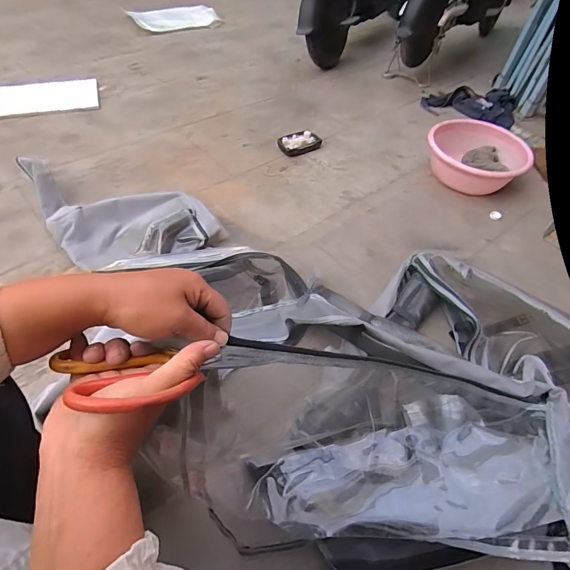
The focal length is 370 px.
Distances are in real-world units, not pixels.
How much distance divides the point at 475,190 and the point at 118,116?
1430 mm

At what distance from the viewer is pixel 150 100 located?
62.60 inches

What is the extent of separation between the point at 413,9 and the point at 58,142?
5.426ft

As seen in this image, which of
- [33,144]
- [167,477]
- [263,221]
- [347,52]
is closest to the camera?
[167,477]

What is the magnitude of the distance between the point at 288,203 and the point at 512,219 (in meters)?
0.757

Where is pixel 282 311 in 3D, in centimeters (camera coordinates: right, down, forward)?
(-0.7, 6.7, 91.8)

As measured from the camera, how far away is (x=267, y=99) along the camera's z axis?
5.687 ft

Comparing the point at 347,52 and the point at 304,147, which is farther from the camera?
the point at 347,52

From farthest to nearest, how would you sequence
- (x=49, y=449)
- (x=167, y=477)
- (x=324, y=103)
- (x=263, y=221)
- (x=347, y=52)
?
(x=347, y=52), (x=324, y=103), (x=263, y=221), (x=167, y=477), (x=49, y=449)

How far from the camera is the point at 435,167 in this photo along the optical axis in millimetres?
1395

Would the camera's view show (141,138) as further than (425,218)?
Yes

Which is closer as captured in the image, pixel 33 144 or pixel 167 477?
pixel 167 477

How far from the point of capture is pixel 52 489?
23.0 centimetres

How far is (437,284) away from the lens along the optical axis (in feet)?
3.008

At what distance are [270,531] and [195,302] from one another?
1.597 feet

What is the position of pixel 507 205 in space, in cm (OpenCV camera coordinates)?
(78.1, -27.9, 128.8)

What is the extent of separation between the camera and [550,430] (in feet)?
1.914

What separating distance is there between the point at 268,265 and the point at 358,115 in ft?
3.641

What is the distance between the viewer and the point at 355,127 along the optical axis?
1634 millimetres

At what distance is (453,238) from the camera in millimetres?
1153

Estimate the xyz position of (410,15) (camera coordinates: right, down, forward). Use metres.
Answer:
(0.588, -1.261, 1.715)

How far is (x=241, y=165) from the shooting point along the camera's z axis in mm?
1350

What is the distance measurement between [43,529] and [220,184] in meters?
1.163
